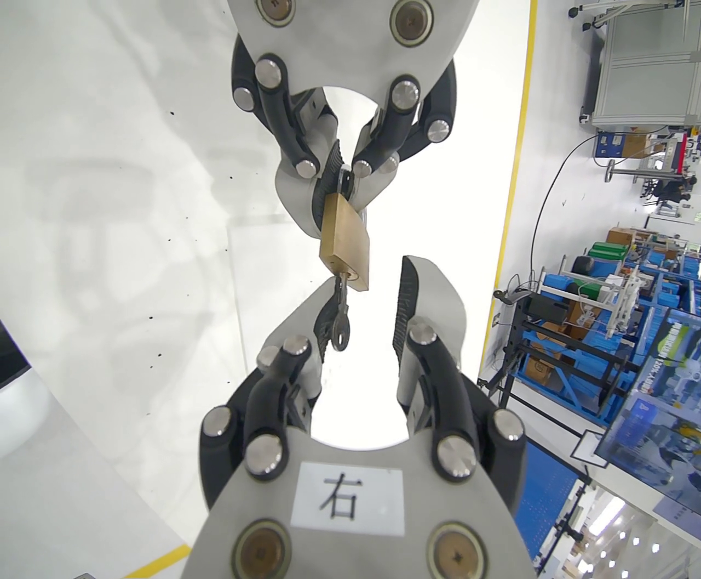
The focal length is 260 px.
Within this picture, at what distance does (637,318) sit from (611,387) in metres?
3.049

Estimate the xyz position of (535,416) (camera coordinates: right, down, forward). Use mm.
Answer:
(2148, 1708, 3083)

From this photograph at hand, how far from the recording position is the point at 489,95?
0.341 m

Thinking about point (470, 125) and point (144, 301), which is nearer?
point (144, 301)

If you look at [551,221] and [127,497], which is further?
[551,221]

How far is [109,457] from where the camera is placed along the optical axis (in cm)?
20.6

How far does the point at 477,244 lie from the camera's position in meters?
0.437

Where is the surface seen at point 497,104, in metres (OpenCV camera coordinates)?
(0.195, -0.240, 0.358)

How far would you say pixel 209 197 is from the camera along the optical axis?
0.638 feet

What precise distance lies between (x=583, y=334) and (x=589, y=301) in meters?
0.408

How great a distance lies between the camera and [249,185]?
8.21 inches

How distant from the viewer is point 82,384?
0.592 feet

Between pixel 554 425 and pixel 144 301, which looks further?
pixel 554 425

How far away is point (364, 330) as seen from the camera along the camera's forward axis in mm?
334

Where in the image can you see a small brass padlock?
(343, 240)

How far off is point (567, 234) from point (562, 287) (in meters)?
0.806

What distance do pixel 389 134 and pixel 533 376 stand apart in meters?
3.610

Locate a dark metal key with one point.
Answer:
(341, 319)

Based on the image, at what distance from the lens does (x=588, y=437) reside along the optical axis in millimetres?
2277
